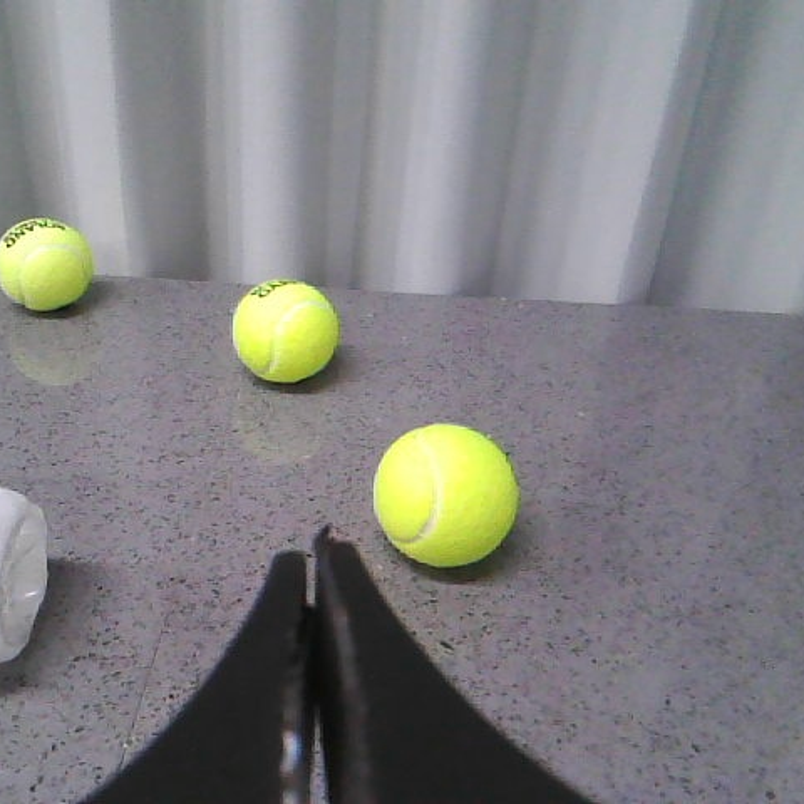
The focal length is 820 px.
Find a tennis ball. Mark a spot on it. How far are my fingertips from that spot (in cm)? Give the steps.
Where the fingertips would meet: pixel (322, 609), depth ~ 11.7 cm
Tennis ball: pixel (446, 486), depth ~ 36.6 cm
Forward = object depth - fingertip depth = 36.6 - 11.7 = 24.9 cm
Right of the fingertips ~ 6.1 cm
Down from the fingertips ~ 1.4 cm
Straight-line distance = sqrt(forward**2 + right**2 + down**2) = sqrt(24.9**2 + 6.1**2 + 1.4**2) = 25.7 cm
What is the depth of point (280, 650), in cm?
8.5
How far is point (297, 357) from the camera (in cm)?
51.0
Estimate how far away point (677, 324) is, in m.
0.634
